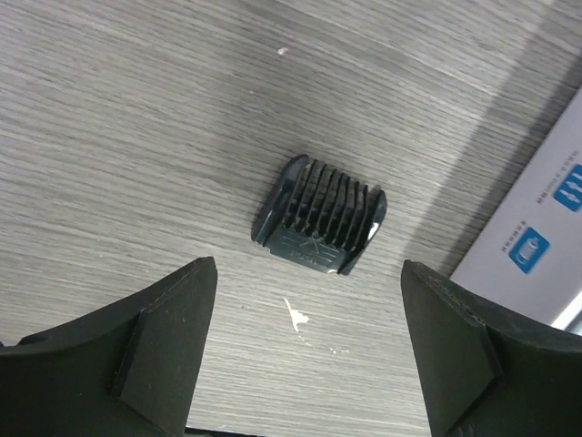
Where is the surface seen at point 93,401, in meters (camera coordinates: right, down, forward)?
(-0.034, 0.032, 0.070)

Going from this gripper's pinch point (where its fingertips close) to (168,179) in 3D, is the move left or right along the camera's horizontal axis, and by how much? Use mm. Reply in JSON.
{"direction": "left", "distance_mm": 55}

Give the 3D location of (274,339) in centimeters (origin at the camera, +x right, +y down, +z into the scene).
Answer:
(-0.9, 6.4, 21.0)

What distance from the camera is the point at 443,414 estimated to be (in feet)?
0.328

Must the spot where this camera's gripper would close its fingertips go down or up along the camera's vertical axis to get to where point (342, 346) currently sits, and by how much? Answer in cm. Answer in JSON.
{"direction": "down", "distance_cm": 5.2}

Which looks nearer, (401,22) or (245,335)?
(401,22)

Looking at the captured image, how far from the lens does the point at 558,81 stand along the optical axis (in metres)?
0.154

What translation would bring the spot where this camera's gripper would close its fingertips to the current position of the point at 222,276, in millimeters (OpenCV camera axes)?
(-38, 9, 38)

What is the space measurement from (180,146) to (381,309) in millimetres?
129

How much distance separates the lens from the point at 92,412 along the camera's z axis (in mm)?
70

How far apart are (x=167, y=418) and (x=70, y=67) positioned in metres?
0.120

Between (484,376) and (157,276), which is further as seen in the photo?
(157,276)

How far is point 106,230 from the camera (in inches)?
6.77

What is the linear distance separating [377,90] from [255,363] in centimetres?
15.5

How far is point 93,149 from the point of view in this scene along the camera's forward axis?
155mm

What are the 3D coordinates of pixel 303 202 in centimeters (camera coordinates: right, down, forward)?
(0.5, -0.6, 16.0)

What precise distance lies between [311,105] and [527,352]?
11.7 centimetres

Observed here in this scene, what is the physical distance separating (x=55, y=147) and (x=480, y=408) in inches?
6.41

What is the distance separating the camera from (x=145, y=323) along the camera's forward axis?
0.091 m

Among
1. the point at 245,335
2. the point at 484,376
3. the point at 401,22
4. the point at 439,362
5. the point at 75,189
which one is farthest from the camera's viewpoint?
the point at 245,335

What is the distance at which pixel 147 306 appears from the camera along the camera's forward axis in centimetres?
9.7

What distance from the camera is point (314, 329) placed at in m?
0.209

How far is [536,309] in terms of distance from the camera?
14.2 centimetres

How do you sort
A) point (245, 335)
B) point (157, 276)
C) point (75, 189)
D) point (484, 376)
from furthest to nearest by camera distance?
point (245, 335)
point (157, 276)
point (75, 189)
point (484, 376)

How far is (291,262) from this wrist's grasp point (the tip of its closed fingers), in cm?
3.8

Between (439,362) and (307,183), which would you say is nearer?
(439,362)

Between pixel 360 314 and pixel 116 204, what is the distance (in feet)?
0.424
